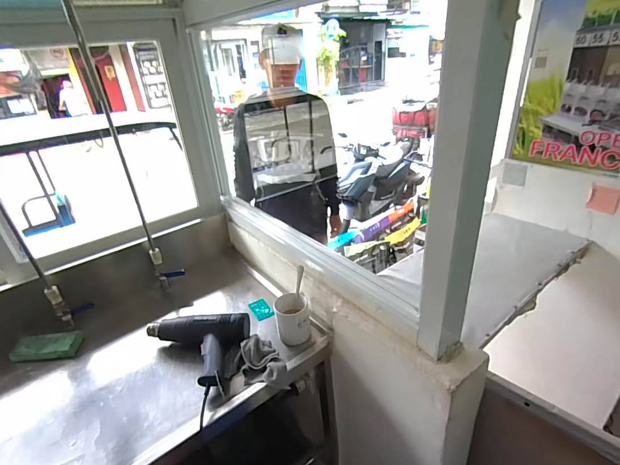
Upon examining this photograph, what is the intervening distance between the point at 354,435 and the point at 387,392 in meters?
0.295

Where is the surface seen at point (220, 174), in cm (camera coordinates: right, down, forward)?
(-30.9, -20.1, 119.6)

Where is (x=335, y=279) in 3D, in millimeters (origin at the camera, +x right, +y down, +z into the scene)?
(59, 108, 796)

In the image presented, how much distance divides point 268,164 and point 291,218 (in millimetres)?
254

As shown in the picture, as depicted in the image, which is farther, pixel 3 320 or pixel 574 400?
pixel 574 400

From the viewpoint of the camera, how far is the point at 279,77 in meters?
1.362

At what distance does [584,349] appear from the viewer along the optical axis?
3.644 ft

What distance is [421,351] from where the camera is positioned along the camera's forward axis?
63.8 cm

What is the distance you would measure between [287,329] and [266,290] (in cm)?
22.8

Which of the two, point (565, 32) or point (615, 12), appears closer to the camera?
point (615, 12)

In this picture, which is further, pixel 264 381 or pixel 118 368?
pixel 118 368

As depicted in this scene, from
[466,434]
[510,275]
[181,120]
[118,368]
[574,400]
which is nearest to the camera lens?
[466,434]

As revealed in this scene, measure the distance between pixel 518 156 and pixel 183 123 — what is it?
107.1cm

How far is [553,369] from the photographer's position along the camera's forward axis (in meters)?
1.200

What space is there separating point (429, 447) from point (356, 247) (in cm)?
133.0

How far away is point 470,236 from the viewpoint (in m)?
0.539

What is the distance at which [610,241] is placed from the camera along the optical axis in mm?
987

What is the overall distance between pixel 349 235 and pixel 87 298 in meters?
1.415

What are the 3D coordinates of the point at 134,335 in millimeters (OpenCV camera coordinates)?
(-456, 268, 895)

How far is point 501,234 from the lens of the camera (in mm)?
1107

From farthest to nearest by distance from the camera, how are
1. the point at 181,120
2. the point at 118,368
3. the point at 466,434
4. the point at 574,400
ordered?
the point at 574,400
the point at 181,120
the point at 118,368
the point at 466,434

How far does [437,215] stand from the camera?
51.3 centimetres

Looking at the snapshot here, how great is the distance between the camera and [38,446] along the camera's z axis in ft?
2.143
